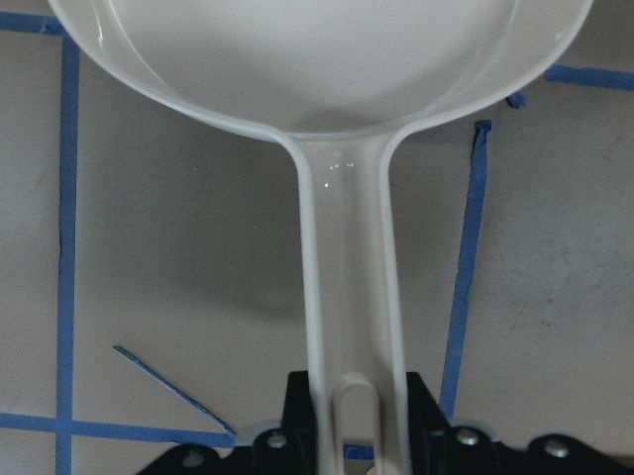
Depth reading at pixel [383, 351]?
Approx. 5.7 inches
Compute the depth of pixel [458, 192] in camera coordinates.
Approx. 10.5 inches
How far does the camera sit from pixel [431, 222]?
Approx. 10.6 inches
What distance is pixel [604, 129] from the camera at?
Approx. 10.4 inches
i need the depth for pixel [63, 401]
Approx. 11.2 inches
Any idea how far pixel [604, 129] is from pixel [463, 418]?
Approx. 7.5 inches
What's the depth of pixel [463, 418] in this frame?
Approx. 11.2 inches
